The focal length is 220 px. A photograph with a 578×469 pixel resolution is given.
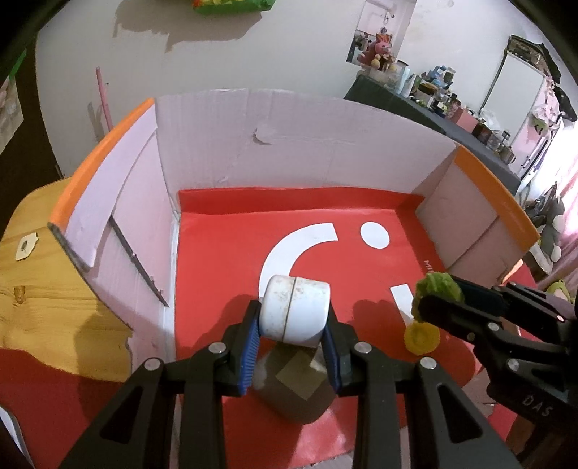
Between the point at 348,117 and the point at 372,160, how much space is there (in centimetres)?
5.0

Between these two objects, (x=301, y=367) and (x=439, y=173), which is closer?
(x=301, y=367)

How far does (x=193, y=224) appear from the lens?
0.571ft

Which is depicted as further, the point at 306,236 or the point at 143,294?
the point at 306,236

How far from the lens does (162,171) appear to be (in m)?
0.14

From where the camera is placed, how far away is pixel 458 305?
92 millimetres

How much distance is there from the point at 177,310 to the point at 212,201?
0.298ft

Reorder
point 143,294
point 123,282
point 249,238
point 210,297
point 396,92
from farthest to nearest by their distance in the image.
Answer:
point 396,92 > point 249,238 > point 210,297 > point 143,294 > point 123,282

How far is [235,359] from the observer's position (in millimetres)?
72

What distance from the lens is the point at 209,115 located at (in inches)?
4.68

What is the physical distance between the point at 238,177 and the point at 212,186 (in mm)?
23

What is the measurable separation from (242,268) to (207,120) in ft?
0.36

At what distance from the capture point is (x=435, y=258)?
0.20 m

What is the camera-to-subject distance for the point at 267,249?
17.5 centimetres

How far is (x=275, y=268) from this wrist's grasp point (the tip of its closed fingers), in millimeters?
43

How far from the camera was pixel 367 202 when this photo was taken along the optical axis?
0.21m

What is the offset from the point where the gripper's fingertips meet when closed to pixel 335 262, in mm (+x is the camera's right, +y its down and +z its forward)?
(39, -24, 50)

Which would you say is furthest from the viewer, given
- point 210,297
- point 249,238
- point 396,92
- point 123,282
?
point 396,92

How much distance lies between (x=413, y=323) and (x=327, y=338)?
0.10m

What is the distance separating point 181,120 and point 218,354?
13.7 cm

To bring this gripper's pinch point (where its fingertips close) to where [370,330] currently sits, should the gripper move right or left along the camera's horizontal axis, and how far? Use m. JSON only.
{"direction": "right", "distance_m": 0.061}

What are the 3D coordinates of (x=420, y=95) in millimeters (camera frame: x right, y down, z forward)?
(685, -811, 790)

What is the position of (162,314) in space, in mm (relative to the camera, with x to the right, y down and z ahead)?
(-85, 43, 126)

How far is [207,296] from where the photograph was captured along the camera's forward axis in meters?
0.14

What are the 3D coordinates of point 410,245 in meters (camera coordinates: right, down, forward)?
(0.127, -0.005, 0.207)

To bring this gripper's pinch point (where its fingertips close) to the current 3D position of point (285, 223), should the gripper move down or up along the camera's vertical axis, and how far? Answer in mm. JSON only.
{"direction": "up", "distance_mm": 58}

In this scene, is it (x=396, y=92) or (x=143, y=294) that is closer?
(x=143, y=294)
